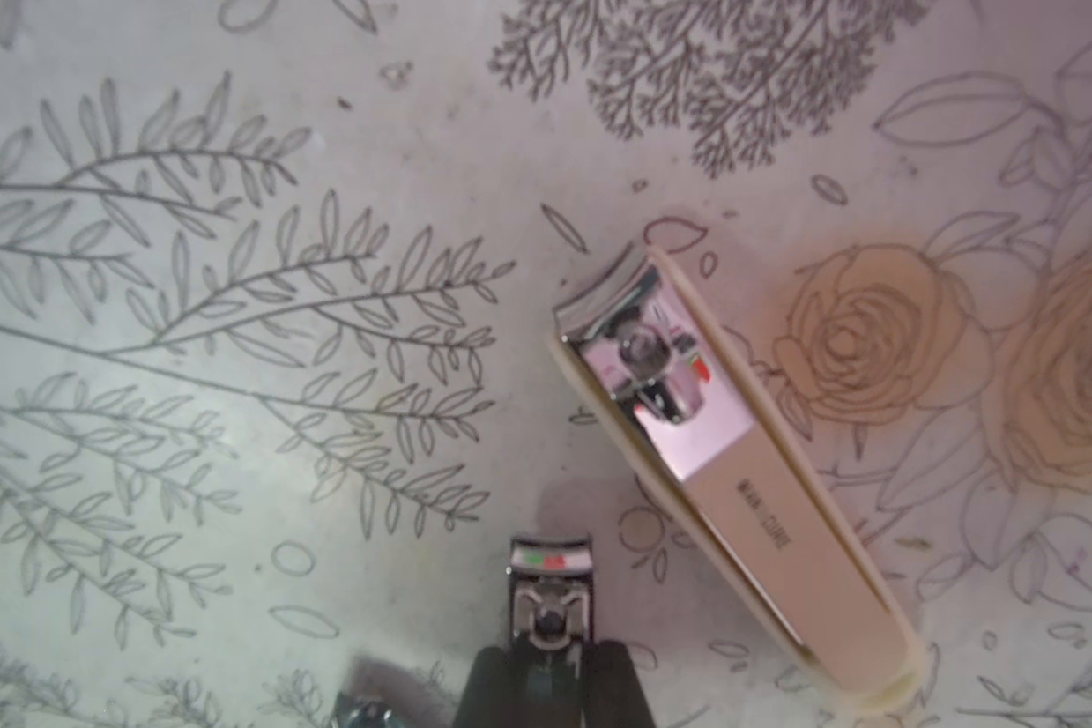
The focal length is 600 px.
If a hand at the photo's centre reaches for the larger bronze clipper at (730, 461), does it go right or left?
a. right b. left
a
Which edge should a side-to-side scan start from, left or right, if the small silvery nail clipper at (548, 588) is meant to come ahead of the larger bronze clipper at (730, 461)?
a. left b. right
a
